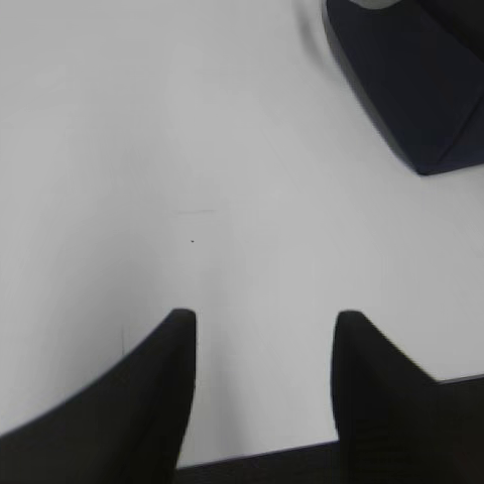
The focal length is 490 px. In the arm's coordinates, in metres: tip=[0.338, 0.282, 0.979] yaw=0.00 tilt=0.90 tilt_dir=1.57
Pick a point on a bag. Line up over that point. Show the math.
Bag: at (450, 80)
Going straight down, the gripper lands at: (262, 456)
Error right in the image ≈ 0.132 m
Error up in the image ≈ 0.237 m
Image right, in the arm's axes = (cos(yaw), sin(yaw)) = (cos(0.00), sin(0.00)) = (1.000, 0.000)
Image up, in the arm's axes = (-sin(yaw), cos(yaw)) = (0.000, 1.000)
Move = error right · image right + error up · image up = 0.132 · (1.000, 0.000) + 0.237 · (0.000, 1.000) = (0.132, 0.237) m
Target = tip + move = (0.338, 0.282) + (0.132, 0.237) = (0.470, 0.519) m
Length of the move = √(0.132² + 0.237²) = 0.271 m
Already lined up (within 0.02 m)? 0.271 ≥ 0.02, so no
